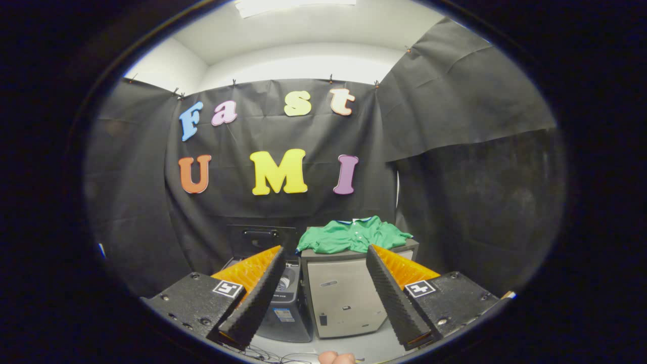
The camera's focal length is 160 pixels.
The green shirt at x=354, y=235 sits 0.56 m from the camera.
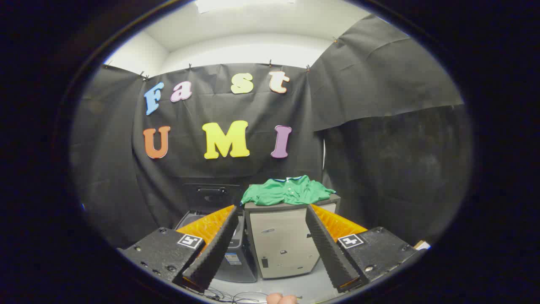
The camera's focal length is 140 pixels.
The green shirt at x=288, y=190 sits 0.59 m from the camera.
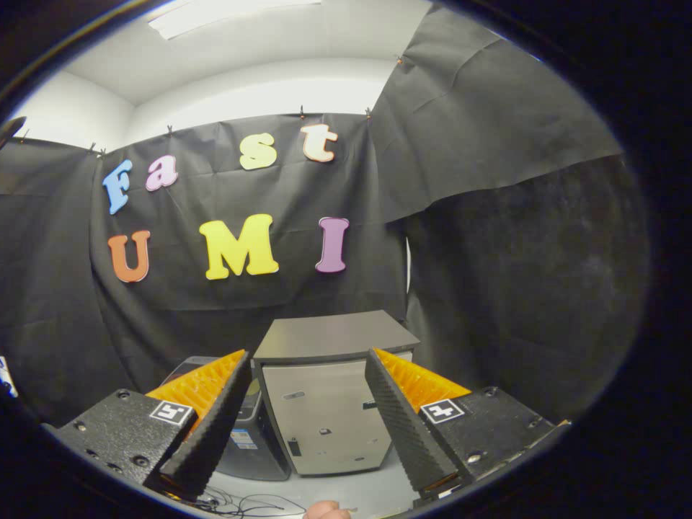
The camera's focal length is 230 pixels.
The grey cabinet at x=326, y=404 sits 0.49 m from the camera.
